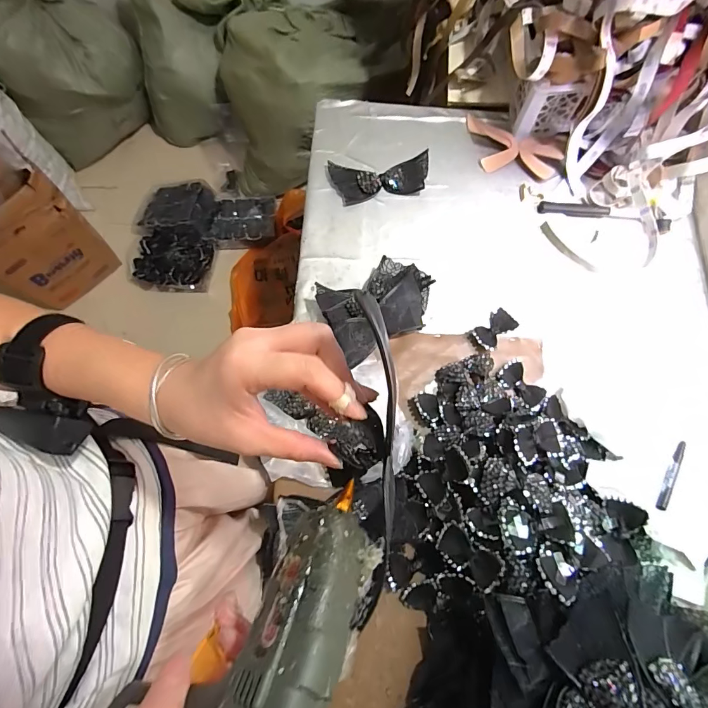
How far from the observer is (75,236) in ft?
4.16

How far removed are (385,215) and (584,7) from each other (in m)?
0.47

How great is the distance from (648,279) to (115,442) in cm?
91.8

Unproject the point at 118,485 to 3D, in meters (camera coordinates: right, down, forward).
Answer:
(-0.212, 0.118, 0.348)

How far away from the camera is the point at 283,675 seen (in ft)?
0.58

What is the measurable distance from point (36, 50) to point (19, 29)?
0.186 ft

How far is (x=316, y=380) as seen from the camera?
0.22 metres

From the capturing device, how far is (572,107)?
30.81 inches

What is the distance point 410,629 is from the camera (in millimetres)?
586

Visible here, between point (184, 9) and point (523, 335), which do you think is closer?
point (523, 335)

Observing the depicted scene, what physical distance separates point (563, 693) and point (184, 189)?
164.9cm

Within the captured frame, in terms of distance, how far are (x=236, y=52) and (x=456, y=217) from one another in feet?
3.49

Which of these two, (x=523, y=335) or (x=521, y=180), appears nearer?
(x=523, y=335)

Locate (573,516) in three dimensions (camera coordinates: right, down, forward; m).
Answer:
(0.295, 0.218, 0.520)

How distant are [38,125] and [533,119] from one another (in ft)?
5.37

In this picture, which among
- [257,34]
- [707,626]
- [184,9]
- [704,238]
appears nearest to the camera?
[707,626]

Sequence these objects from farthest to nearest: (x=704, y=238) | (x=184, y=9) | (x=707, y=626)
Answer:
(x=184, y=9) → (x=704, y=238) → (x=707, y=626)

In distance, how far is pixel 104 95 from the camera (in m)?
1.39

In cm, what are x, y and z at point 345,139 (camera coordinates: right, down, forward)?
(-1.7, -45.5, 82.7)

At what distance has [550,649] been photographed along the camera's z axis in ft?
1.54

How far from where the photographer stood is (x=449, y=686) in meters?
0.51

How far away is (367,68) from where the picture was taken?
1310 millimetres

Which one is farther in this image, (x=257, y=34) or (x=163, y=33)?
(x=163, y=33)
